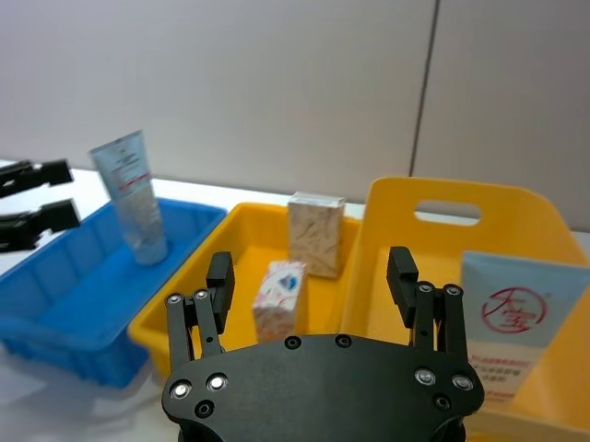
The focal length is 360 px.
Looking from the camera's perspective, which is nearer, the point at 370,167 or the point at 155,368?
the point at 155,368

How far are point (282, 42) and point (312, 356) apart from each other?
0.459 meters

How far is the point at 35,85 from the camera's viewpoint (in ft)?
2.050

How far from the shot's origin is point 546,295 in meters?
0.228

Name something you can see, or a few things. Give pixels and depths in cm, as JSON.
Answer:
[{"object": "large tube", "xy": [512, 322], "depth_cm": 24.1}]

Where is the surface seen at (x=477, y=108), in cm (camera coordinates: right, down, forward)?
(22.8, -14.1, 45.5)

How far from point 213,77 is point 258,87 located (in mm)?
71

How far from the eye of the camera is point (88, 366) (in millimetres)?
324

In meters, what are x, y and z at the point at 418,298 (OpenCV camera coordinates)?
(0.051, 0.033, 0.151)

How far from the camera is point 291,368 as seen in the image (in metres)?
0.112

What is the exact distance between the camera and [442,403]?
102mm

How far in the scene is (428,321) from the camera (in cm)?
14.1

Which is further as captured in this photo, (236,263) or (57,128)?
(57,128)

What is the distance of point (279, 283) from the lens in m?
0.288

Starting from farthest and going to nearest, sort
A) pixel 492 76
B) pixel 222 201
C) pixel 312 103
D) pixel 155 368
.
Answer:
1. pixel 222 201
2. pixel 312 103
3. pixel 492 76
4. pixel 155 368

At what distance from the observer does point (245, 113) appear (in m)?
0.553

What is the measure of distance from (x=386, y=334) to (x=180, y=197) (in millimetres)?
414

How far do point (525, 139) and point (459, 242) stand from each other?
15.5 cm
